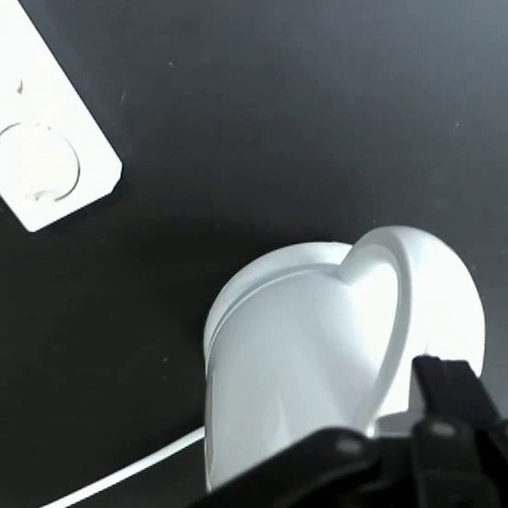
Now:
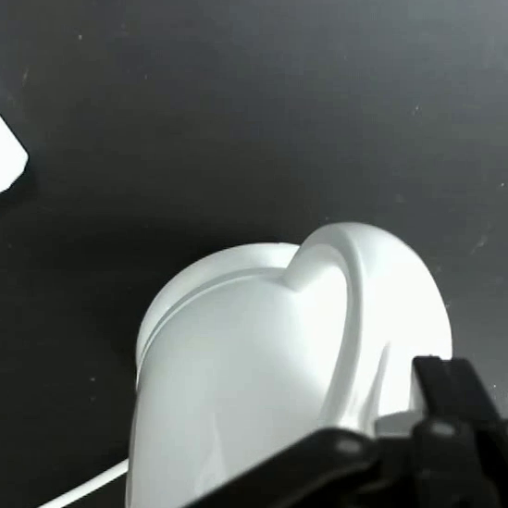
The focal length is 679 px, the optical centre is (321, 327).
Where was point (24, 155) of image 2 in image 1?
[119, 164]
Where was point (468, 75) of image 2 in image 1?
[503, 96]
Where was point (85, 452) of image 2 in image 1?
[156, 424]
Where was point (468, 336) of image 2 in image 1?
[499, 330]
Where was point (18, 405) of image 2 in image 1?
[100, 381]
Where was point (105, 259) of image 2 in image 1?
[182, 254]
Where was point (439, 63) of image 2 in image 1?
[478, 85]
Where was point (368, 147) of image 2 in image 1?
[413, 158]
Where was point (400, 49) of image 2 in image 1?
[443, 73]
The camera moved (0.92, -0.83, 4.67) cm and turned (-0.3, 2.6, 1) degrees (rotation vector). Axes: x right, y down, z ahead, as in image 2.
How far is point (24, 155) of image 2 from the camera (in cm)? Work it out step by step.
In image 1: (119, 164)
Lens distortion: small
Without the rotation = (119, 164) rotated by (0.3, -2.6, -1) degrees = (82, 162)
Disparity in x = 82 − 24 = 58 px
Pixels from centre = 82 − 321 = -239 px
Depth = (focal length × move right − pixels from centre × move ahead) / disparity = (679 × 0.92 − (-239) × 4.67) / 58 = (624.68 − (-1116.13)) / 58 = 1740.81 / 58 = 30.0 cm
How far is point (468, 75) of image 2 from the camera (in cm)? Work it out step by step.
In image 1: (503, 96)
Lens distortion: small
Without the rotation = (503, 96) rotated by (0.3, -2.6, -1) degrees = (467, 92)
Disparity in y = 92 − 75 = 17 px
Pixels from centre = 92 − 327 = -235 px
Depth = (focal length × move down − pixels from centre × move ahead) / disparity = (679 × (-0.83) − (-235) × 4.67) / 17 = (-563.57 − (-1097.45)) / 17 = 533.88 / 17 = 31.4 cm
